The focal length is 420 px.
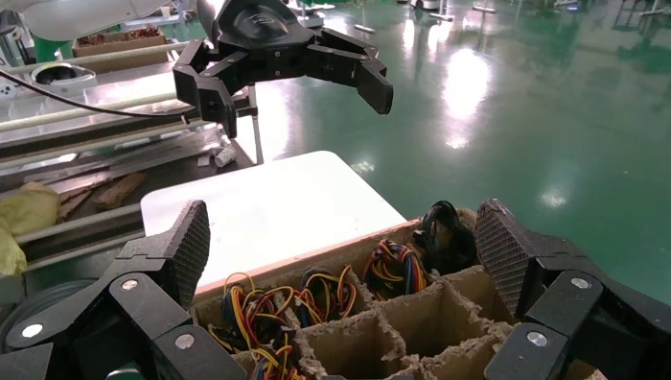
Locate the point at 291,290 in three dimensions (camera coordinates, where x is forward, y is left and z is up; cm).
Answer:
(44.9, 4.8, -10.8)

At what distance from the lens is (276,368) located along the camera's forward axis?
0.376m

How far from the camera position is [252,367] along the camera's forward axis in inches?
15.06

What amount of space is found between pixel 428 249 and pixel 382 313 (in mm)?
103

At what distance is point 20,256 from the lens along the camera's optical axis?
3.960ft

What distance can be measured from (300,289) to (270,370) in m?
0.105

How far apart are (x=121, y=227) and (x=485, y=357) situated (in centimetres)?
124.4

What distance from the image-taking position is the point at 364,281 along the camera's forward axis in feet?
1.611

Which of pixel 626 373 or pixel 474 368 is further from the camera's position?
pixel 474 368

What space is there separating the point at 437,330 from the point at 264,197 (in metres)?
0.501

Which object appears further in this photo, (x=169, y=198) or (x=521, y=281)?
(x=169, y=198)

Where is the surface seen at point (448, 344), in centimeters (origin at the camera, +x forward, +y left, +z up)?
(48.0, -12.7, -17.6)

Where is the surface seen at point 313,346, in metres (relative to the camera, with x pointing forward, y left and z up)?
(0.414, 0.022, -0.155)

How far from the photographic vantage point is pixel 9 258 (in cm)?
119.8

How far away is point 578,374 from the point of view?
1.433 ft

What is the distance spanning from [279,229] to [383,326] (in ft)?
1.333

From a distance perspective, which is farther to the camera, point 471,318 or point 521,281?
point 471,318

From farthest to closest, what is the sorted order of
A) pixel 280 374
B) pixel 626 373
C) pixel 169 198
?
pixel 169 198 > pixel 280 374 > pixel 626 373

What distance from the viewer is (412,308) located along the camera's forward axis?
458 millimetres

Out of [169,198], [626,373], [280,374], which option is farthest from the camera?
[169,198]

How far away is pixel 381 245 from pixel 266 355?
0.180m

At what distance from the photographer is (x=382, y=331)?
42.5cm

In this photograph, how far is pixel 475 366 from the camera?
412 mm
